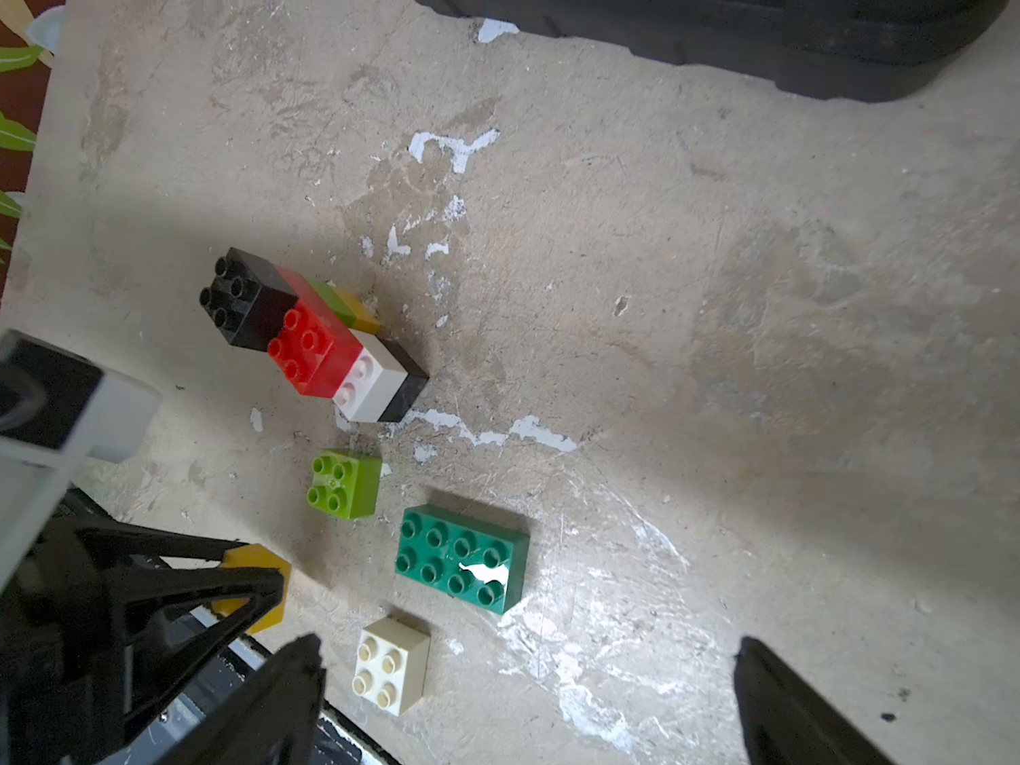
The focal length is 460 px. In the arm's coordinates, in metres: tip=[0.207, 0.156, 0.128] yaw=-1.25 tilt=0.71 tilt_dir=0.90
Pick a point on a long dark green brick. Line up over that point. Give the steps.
Long dark green brick: pixel (463, 558)
Spot straight below the gripper: (635, 557)
Gap right in the picture ≈ -0.075 m
Gap up in the picture ≈ -0.004 m
Picture right, in the arm's axes = (cos(yaw), sin(yaw)) = (cos(-1.25), sin(-1.25)) = (0.315, -0.949)
Picture up, in the arm's axes = (-sin(yaw), cos(yaw)) = (0.949, 0.315)
Move = gap right × picture right + gap up × picture up = -0.075 × (0.315, -0.949) + (-0.004) × (0.949, 0.315) = (-0.027, 0.070) m
Goal = tip + move = (0.207, 0.156) + (-0.027, 0.070) = (0.180, 0.226) m
Distance to move = √((-0.027)² + 0.070²) = 0.075 m
Lined up before the move (within 0.02 m)? 0.075 ≥ 0.02, so no
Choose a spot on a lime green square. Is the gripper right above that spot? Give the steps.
Lime green square: pixel (345, 482)
Spot straight below the gripper: (635, 557)
Gap right in the picture ≈ -0.154 m
Gap up in the picture ≈ 0.027 m
Picture right, in the arm's axes = (cos(yaw), sin(yaw)) = (cos(-1.25), sin(-1.25)) = (0.315, -0.949)
Picture up, in the arm's axes = (-sin(yaw), cos(yaw)) = (0.949, 0.315)
Move = gap right × picture right + gap up × picture up = -0.154 × (0.315, -0.949) + 0.027 × (0.949, 0.315) = (-0.023, 0.155) m
Goal = tip + move = (0.207, 0.156) + (-0.023, 0.155) = (0.184, 0.311) m
Distance to move = √((-0.023)² + 0.155²) = 0.157 m
Lined up (within 0.02 m)? 0.157 ≥ 0.02, so no
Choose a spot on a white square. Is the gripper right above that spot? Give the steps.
White square: pixel (392, 662)
Spot straight below the gripper: (635, 557)
Gap right in the picture ≈ -0.117 m
Gap up in the picture ≈ -0.054 m
Picture right, in the arm's axes = (cos(yaw), sin(yaw)) = (cos(-1.25), sin(-1.25)) = (0.315, -0.949)
Picture up, in the arm's axes = (-sin(yaw), cos(yaw)) = (0.949, 0.315)
Move = gap right × picture right + gap up × picture up = -0.117 × (0.315, -0.949) + (-0.054) × (0.949, 0.315) = (-0.088, 0.094) m
Goal = tip + move = (0.207, 0.156) + (-0.088, 0.094) = (0.119, 0.250) m
Distance to move = √((-0.088)² + 0.094²) = 0.129 m
Lined up (within 0.02 m)? 0.129 ≥ 0.02, so no
